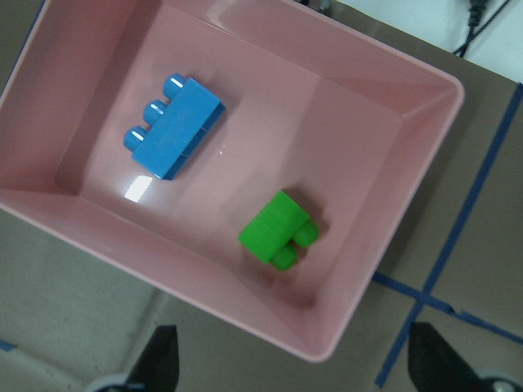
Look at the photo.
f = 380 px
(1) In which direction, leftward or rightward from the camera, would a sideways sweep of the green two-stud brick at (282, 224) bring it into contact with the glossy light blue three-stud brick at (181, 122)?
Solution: leftward
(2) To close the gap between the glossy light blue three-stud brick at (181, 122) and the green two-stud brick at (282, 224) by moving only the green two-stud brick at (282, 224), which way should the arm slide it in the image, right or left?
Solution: left
